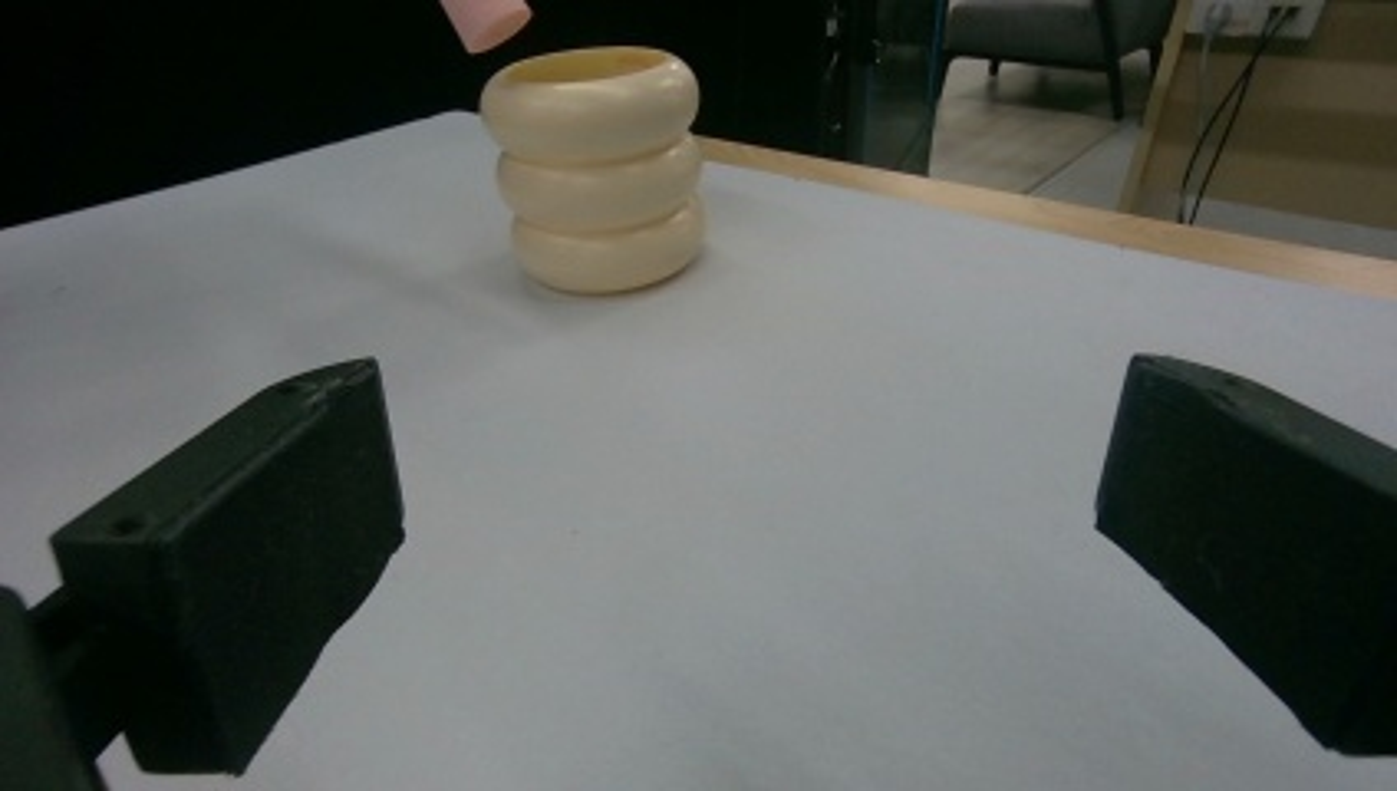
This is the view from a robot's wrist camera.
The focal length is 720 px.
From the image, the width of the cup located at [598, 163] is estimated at 9.5 cm.
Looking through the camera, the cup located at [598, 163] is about 31.8 cm away.
